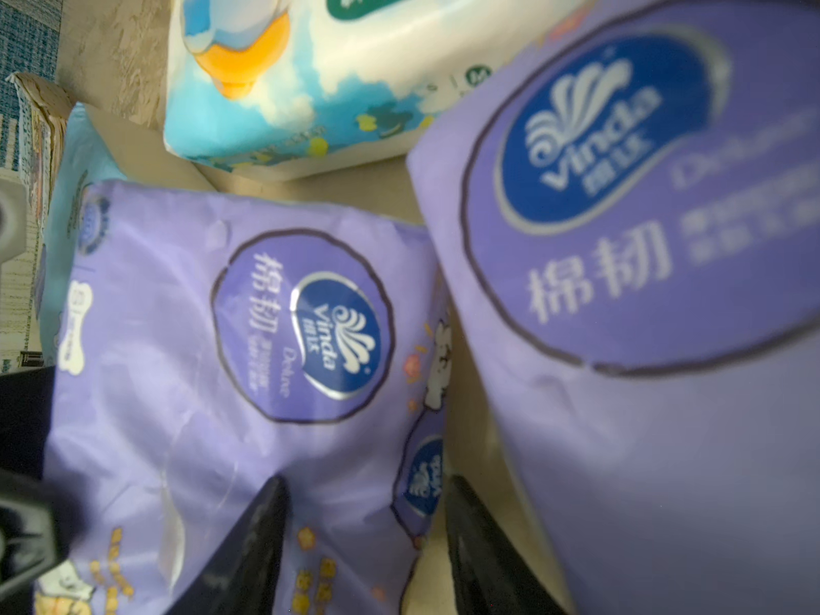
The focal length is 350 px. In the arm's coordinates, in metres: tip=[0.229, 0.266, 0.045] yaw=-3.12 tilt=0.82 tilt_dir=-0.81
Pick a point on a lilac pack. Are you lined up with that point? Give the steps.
Lilac pack: at (641, 184)
Where the gripper would land if it went straight down: (369, 501)
Offset right in the picture ≈ 0.061 m
Offset up in the picture ≈ 0.061 m
Picture right, in the arm's axes = (cos(yaw), sin(yaw)) = (cos(-3.12), sin(-3.12)) = (-1.000, -0.022)
Picture up, in the arm's axes = (-sin(yaw), cos(yaw)) = (0.022, -1.000)
Move = offset right × picture right + offset up × picture up = 0.061 × (-1.000, -0.022) + 0.061 × (0.022, -1.000) = (-0.060, -0.062) m
Target = tip + move = (0.229, 0.266) + (-0.060, -0.062) = (0.169, 0.204) m
Length of the move = √((-0.060)² + (-0.062)²) = 0.086 m
Lined up (within 0.02 m)? 0.086 ≥ 0.02, so no
